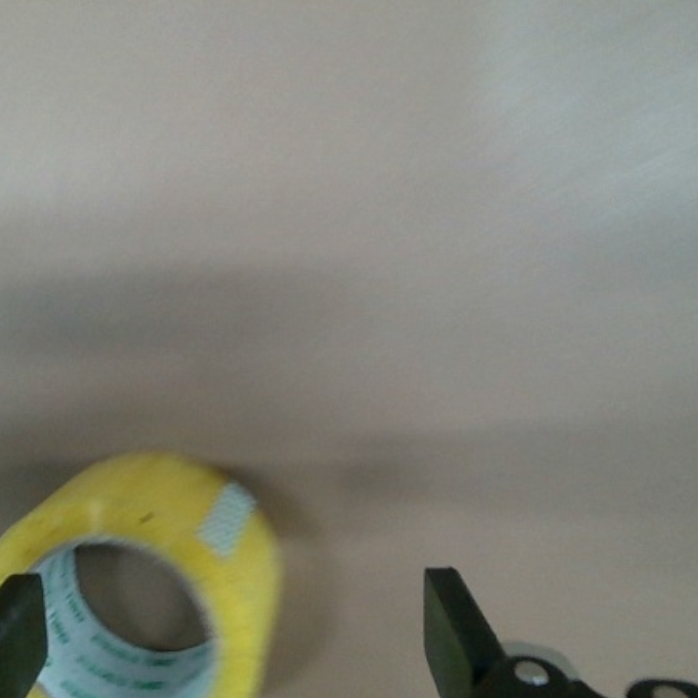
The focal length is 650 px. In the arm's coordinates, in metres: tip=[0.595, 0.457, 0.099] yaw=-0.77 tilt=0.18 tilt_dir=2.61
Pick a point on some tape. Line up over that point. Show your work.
Tape: pixel (160, 505)
Going straight down, the gripper lands at: (293, 457)
Gap right in the image ~ -0.038 m
Gap up in the image ~ -0.002 m
Image right, in the arm's axes = (cos(yaw), sin(yaw)) = (cos(-0.77), sin(-0.77)) = (0.718, -0.696)
Image up, in the arm's axes = (-sin(yaw), cos(yaw)) = (0.696, 0.718)
Move = gap right * image right + gap up * image up = -0.038 * (0.718, -0.696) + (-0.002) * (0.696, 0.718) = (-0.029, 0.025) m
Target = tip + move = (0.595, 0.457) + (-0.029, 0.025) = (0.566, 0.482) m
Distance to move = sqrt((-0.029)**2 + 0.025**2) = 0.038 m
Already lined up (within 0.02 m)? 0.038 >= 0.02, so no
